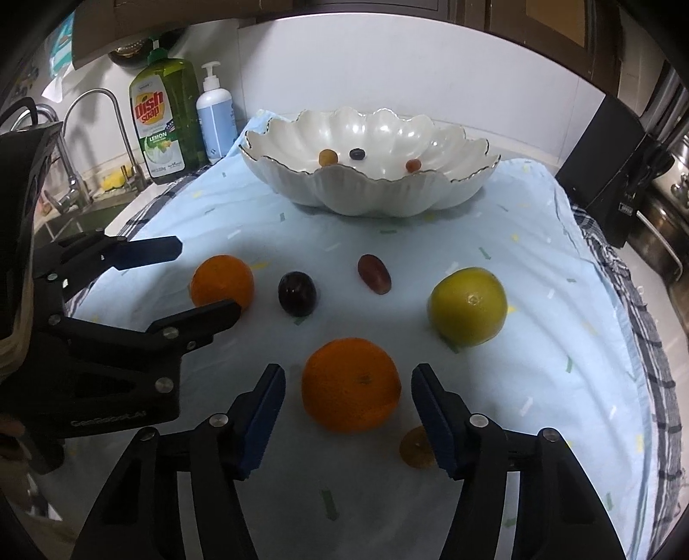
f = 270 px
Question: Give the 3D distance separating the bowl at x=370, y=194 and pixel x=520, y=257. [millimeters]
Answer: Approximately 155 mm.

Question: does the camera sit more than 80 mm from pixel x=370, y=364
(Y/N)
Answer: Y.

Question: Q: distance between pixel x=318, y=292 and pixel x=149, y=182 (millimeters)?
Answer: Approximately 487 mm.

